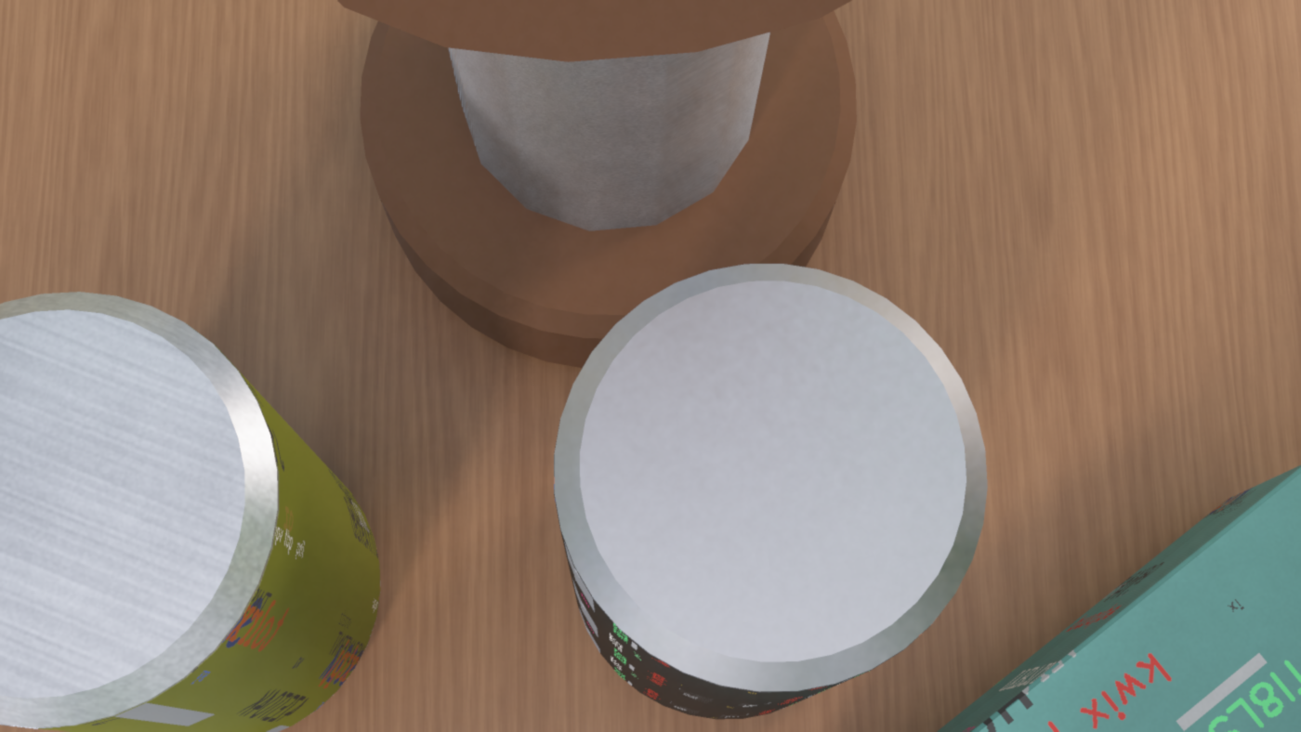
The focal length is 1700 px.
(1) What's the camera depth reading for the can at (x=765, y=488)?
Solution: 25.3cm.
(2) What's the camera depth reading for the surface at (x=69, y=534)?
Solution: 25.0cm.
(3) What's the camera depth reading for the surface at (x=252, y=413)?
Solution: 25.7cm.
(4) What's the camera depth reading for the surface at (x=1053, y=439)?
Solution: 38.1cm.
